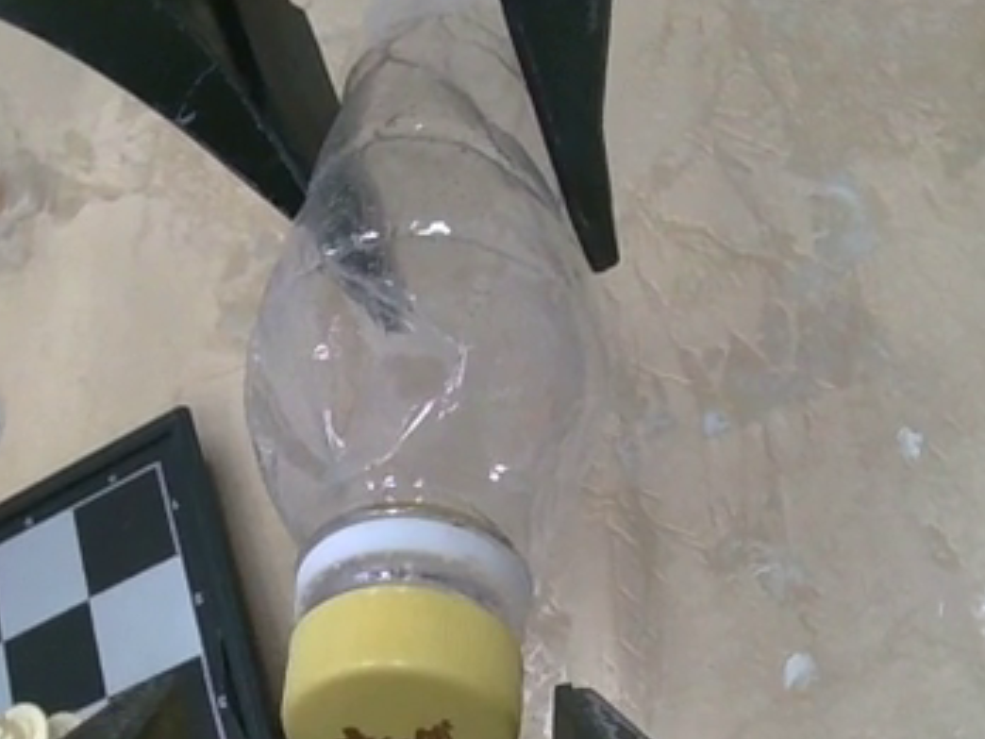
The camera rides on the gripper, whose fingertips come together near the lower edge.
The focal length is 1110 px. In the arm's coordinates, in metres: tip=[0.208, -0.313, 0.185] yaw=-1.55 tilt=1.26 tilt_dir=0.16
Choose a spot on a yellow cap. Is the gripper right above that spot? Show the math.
Yellow cap: at (403, 675)
Spot straight below the gripper: (364, 717)
Error right in the picture: about 0.014 m
Error up in the picture: about 0.000 m
Picture right, in the arm's axes = (cos(yaw), sin(yaw)) = (cos(-1.55), sin(-1.55)) = (0.021, -1.000)
Picture up, in the arm's axes = (-sin(yaw), cos(yaw)) = (1.000, 0.021)
Move = error right * picture right + error up * picture up = 0.014 * (0.021, -1.000) + 0.000 * (1.000, 0.021) = (0.000, -0.014) m
Target = tip + move = (0.208, -0.313) + (0.000, -0.014) = (0.208, -0.327) m
Distance to move = sqrt(0.000^2 + (-0.014)^2) = 0.014 m
Lined up (within 0.02 m)? 0.014 < 0.02, so yes
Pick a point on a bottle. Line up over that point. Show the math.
Bottle: at (423, 341)
Spot straight below the gripper: (364, 717)
Error right in the picture: about 0.014 m
Error up in the picture: about 0.049 m
Picture right, in the arm's axes = (cos(yaw), sin(yaw)) = (cos(-1.55), sin(-1.55)) = (0.021, -1.000)
Picture up, in the arm's axes = (-sin(yaw), cos(yaw)) = (1.000, 0.021)
Move = error right * picture right + error up * picture up = 0.014 * (0.021, -1.000) + 0.049 * (1.000, 0.021) = (0.049, -0.013) m
Target = tip + move = (0.208, -0.313) + (0.049, -0.013) = (0.257, -0.326) m
Distance to move = sqrt(0.049^2 + (-0.013)^2) = 0.051 m
Lined up already (within 0.02 m)? 0.051 >= 0.02, so no
